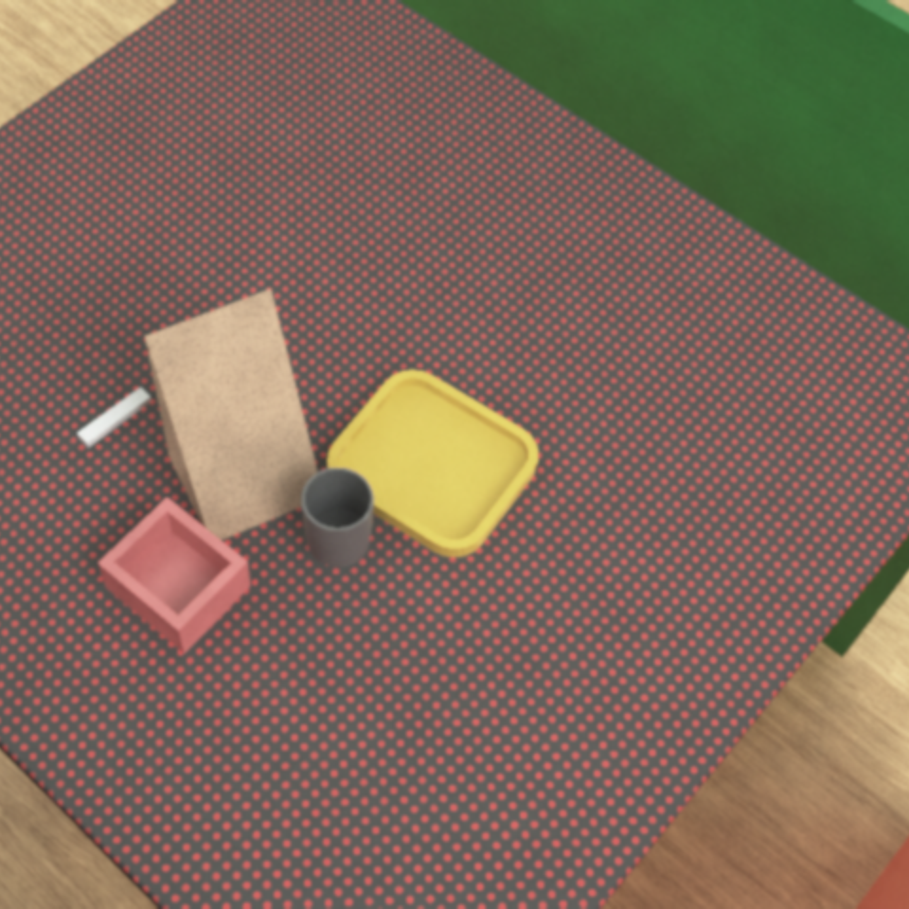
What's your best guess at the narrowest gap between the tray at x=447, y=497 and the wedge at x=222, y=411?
Approximately 1.1 centimetres.
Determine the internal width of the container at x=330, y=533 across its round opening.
Approximately 4.9 centimetres.
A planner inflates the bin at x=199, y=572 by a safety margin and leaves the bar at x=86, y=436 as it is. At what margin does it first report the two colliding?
Approximately 9.9 centimetres.
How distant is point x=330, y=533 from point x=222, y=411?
Approximately 12.0 centimetres.
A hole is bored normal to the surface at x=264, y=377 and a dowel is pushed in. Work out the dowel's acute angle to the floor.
Approximately 27°.
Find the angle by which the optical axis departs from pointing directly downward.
Approximately 31°.
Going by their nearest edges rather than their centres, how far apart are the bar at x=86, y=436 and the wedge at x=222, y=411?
Approximately 5.1 centimetres.
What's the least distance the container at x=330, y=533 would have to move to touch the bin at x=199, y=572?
Approximately 5.1 centimetres.
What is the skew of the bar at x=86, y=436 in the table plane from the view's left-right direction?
Approximately 45°.
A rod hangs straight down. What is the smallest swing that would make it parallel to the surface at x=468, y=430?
Approximately 90°.
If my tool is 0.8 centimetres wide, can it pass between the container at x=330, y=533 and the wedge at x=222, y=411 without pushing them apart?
Yes.
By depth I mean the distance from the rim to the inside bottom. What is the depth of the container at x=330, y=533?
Approximately 5.7 centimetres.
